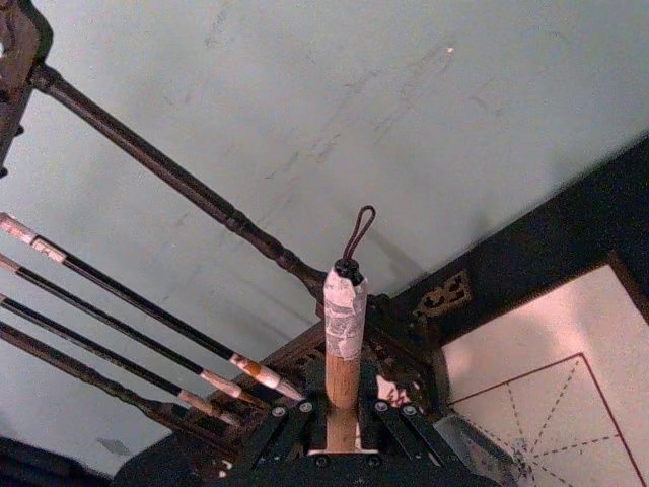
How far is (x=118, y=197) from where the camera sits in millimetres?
397

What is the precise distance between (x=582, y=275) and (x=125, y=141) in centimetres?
29.9

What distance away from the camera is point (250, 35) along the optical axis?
28.9 centimetres

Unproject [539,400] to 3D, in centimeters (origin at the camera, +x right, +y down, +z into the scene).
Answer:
(13.5, 9.7, 24.6)

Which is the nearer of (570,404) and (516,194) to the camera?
(570,404)

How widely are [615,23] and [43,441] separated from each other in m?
1.10

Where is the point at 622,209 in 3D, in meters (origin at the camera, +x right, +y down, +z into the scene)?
(0.214, -0.025, 0.283)

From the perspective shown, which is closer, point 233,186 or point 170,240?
point 233,186

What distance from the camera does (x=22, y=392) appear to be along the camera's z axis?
68.7 centimetres

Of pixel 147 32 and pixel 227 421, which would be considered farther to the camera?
pixel 227 421

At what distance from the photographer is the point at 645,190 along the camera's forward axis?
10.93 inches

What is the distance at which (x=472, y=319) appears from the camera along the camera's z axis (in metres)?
0.33

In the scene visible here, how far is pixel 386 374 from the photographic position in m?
0.27

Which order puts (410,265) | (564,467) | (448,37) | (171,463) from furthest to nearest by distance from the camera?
(171,463) > (410,265) > (448,37) > (564,467)

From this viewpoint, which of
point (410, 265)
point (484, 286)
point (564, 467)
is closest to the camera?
point (564, 467)

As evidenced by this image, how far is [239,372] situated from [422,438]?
47.7 cm

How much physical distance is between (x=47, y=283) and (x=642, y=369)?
379mm

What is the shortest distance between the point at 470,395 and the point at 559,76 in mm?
240

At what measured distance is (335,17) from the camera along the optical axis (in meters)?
0.28

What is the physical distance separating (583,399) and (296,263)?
0.610 ft

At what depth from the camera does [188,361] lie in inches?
12.90

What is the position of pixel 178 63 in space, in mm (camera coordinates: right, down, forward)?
(-111, -139, 306)

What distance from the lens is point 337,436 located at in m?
0.16
